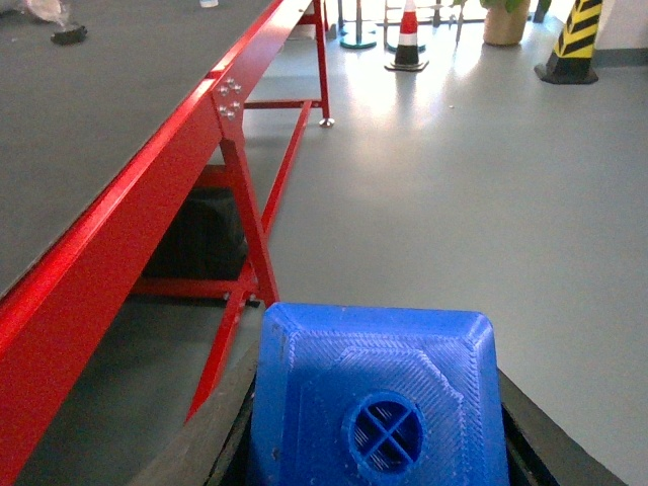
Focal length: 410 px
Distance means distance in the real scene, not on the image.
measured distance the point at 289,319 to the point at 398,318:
19 mm
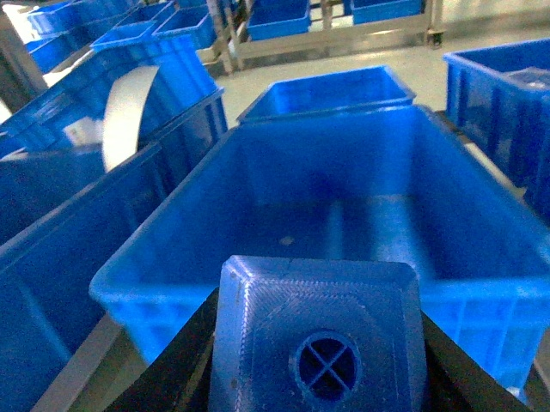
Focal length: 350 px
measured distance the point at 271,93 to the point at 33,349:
808 mm
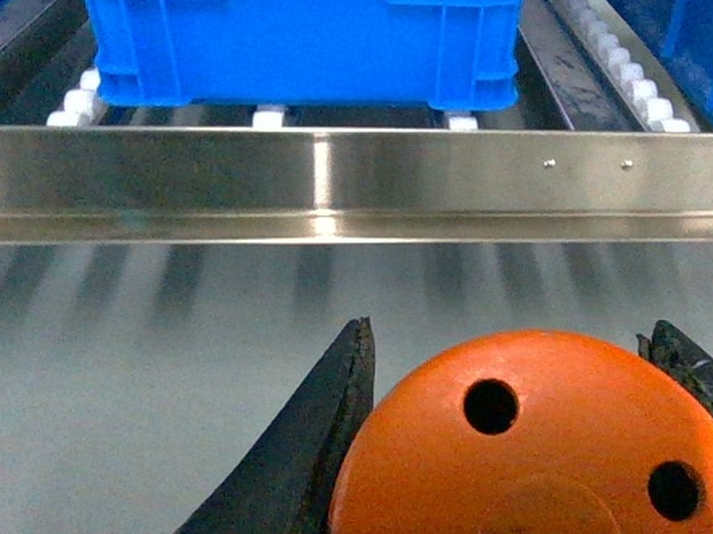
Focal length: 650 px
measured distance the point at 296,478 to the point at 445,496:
16 mm
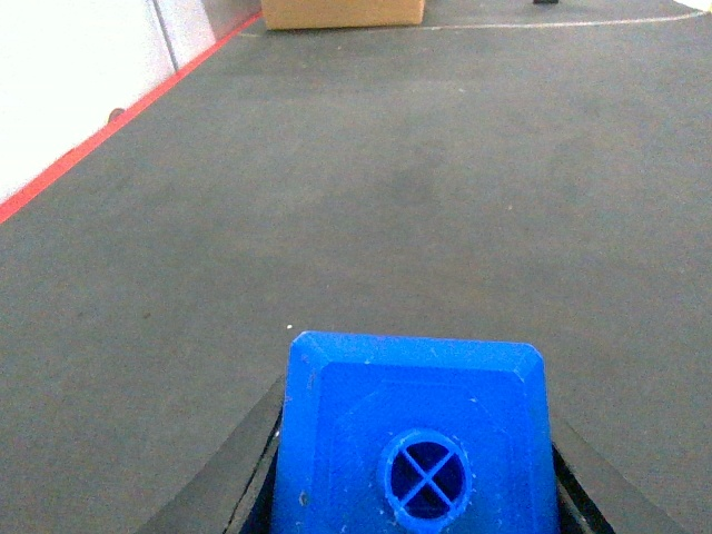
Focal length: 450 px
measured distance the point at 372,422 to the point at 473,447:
16 mm
